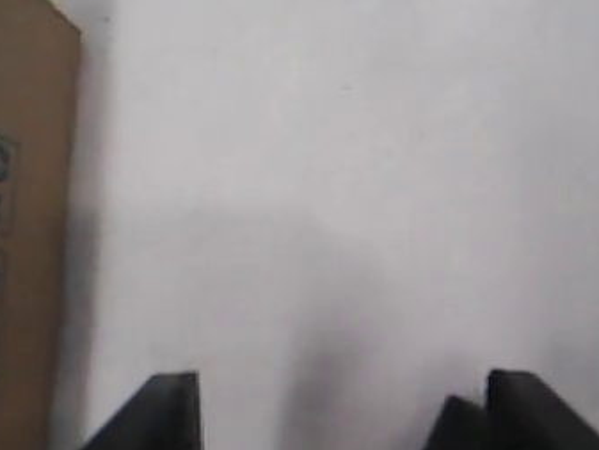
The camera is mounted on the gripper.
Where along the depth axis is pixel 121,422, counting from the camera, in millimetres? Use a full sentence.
Pixel 121,422 sits 101 mm from the camera.

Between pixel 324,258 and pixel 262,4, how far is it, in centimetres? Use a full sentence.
A string stretched from pixel 262,4 to pixel 324,258 would measure 5.3 cm.

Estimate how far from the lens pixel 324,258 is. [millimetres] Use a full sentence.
Relative to the camera, pixel 324,258 sits at a depth of 152 mm.

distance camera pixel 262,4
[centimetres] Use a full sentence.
Seen from the camera, pixel 262,4 lies at a depth of 17.0 cm.

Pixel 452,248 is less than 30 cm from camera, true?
Yes

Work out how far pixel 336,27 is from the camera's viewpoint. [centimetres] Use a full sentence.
Seen from the camera, pixel 336,27 lies at a depth of 16.3 cm.

